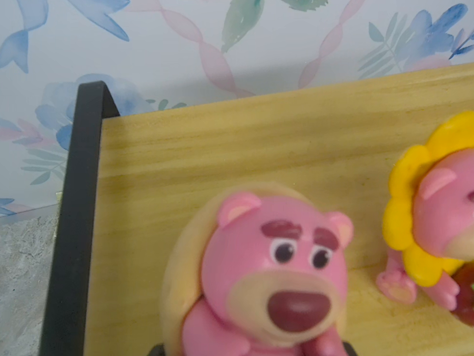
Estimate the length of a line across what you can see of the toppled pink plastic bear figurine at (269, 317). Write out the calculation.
Real size ≈ 4.6 cm
Opposite edges: (163, 317), (339, 317)
Apparent size = 339 - 163 = 176 px
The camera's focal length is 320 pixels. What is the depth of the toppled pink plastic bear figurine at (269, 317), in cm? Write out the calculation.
Distance = focal length × real size / apparent size = 320 × 4.6 / 176 = 8.4 cm
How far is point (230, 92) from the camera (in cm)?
51.1
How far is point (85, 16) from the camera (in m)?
0.375
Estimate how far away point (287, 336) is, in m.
0.078
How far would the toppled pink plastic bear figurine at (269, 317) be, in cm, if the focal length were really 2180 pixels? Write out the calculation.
Distance = focal length × real size / apparent size = 2180 × 4.6 / 176 = 57.0 cm
